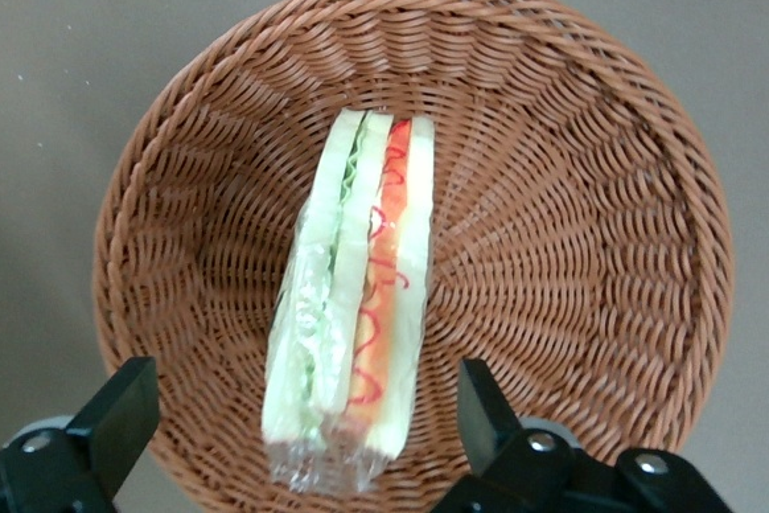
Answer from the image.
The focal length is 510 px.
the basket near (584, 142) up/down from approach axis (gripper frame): 6.6 centimetres up.
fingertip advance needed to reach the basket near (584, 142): 10.1 centimetres.
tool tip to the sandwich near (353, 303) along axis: 2.5 centimetres.
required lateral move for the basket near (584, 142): Right.
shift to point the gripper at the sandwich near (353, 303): 1.4 centimetres right, 1.2 centimetres up.
